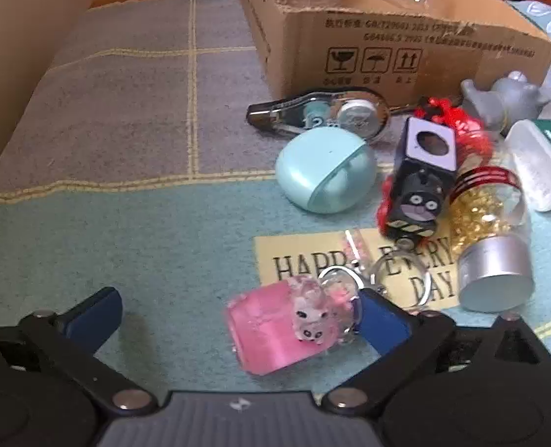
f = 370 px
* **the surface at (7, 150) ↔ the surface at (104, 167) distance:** 8 centimetres
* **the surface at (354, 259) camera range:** 18 centimetres
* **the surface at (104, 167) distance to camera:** 20 centimetres
